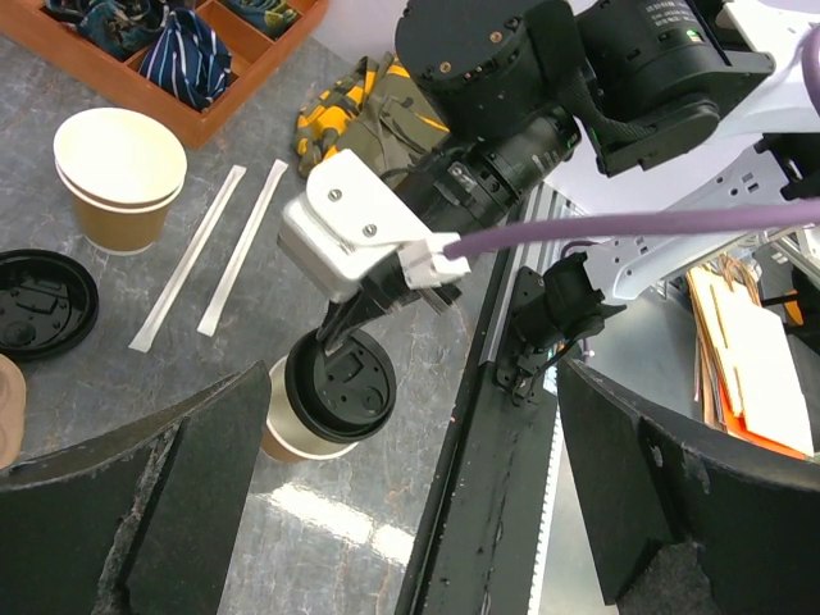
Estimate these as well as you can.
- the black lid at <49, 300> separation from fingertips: 38.2 cm
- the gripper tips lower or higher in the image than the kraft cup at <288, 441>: higher
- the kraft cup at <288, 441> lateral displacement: left 9.1 cm
